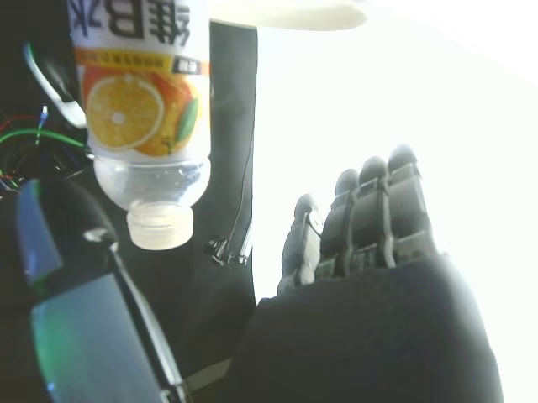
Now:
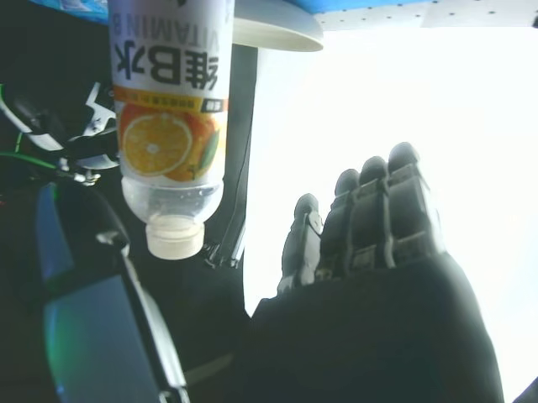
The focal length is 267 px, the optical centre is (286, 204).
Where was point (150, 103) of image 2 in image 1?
[110, 63]
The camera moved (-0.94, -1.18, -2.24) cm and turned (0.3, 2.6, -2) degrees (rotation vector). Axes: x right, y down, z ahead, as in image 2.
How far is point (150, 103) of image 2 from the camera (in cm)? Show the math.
Match in image 1: (110, 63)
Lens distortion: too large to triangulate
Depth by eye ≈ 12.4 cm
